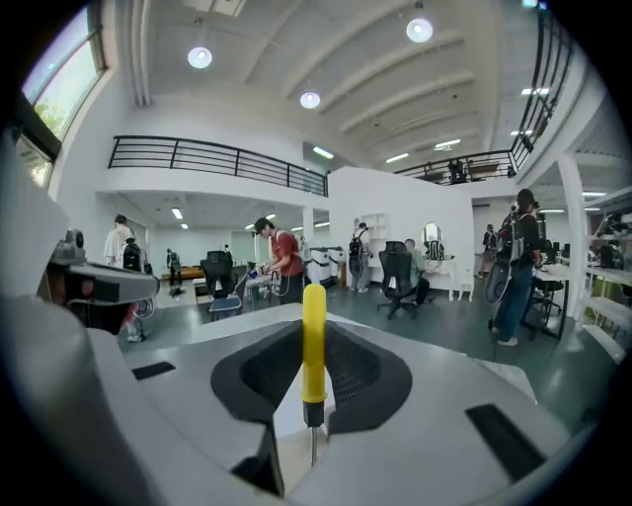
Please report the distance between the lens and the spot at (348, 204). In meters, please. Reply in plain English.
4.01 m from the camera.
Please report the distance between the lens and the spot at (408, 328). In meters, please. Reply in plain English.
1.56 m from the camera.
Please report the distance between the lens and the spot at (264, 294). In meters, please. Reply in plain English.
2.88 m from the camera.
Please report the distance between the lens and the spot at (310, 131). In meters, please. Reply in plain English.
4.16 m from the camera.
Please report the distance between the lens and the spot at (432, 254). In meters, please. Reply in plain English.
2.37 m from the camera.
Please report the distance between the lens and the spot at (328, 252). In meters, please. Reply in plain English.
3.82 m from the camera.
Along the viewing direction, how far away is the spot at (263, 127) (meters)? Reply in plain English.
Its depth is about 3.24 m.
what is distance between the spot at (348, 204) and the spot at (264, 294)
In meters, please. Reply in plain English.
Somewhere around 3.13 m.
